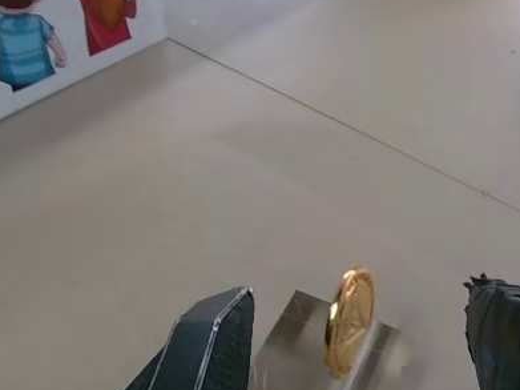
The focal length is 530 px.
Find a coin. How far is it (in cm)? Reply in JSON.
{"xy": [350, 320], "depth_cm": 12.5}
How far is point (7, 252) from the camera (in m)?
0.150
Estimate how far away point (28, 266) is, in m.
0.147
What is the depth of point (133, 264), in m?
0.150
